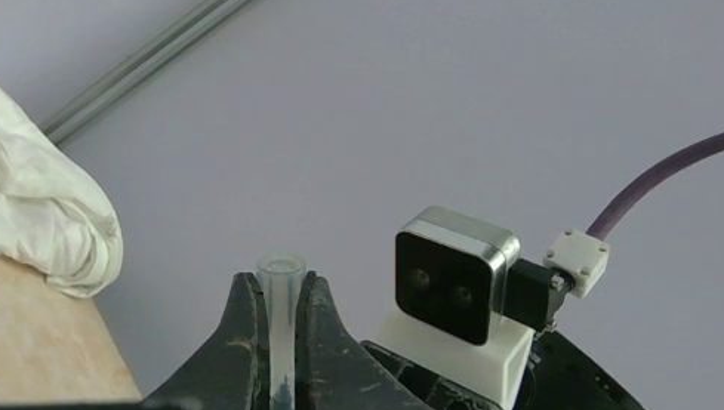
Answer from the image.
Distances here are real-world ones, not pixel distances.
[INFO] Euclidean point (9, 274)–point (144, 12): 36.7 cm
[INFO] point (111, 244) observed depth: 63.3 cm
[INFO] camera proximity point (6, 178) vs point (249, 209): point (6, 178)
